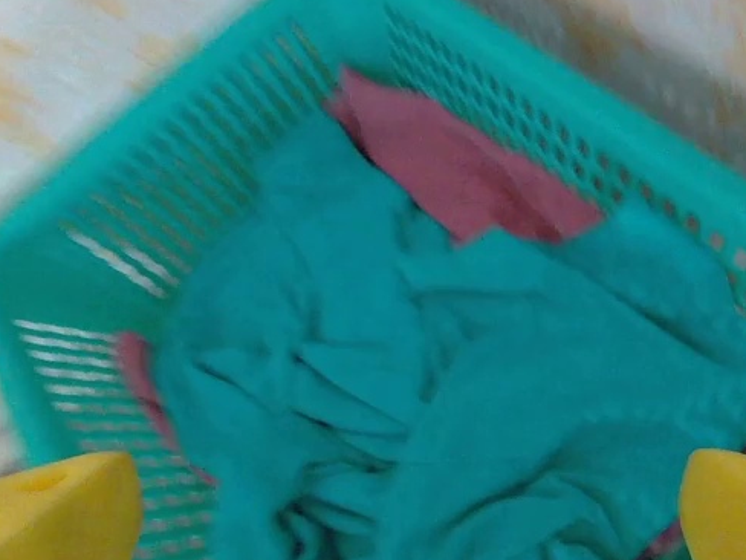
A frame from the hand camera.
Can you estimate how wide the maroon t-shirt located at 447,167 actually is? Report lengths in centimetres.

About 4.8 centimetres.

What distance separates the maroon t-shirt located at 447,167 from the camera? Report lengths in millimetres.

About 300 millimetres.

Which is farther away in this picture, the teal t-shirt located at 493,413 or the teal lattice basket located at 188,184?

The teal lattice basket.

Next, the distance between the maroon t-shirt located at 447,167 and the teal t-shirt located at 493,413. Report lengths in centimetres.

About 12.5 centimetres.

